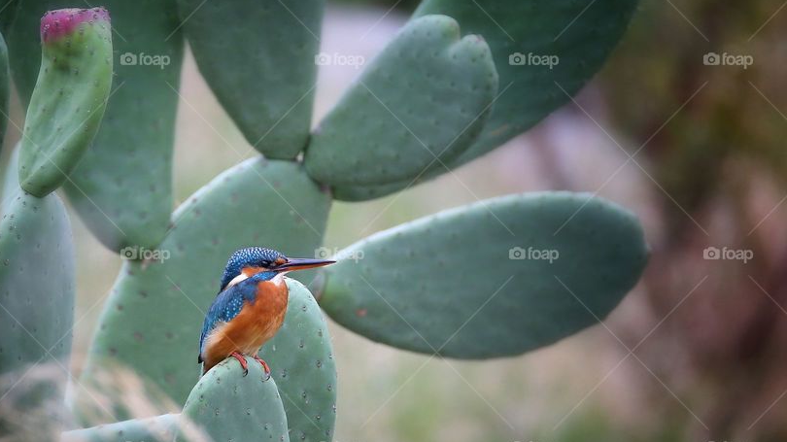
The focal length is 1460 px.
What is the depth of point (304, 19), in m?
0.884
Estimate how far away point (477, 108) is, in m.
0.881
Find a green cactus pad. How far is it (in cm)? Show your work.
Position in the image: (490, 274)
Endpoints: (321, 303), (647, 251)
Apparent size = √((647 - 321)² + (303 - 251)²) = 330 px
True size ≈ 21.5 cm
Depth = focal length × true size / apparent size = 1460 × 21.5 / 330 = 95.1 cm
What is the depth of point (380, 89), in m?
0.894
